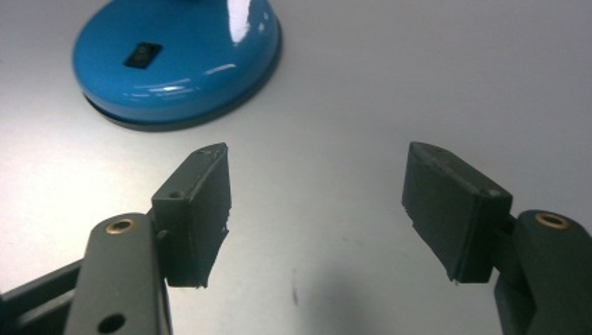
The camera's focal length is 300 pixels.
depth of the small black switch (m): 0.181
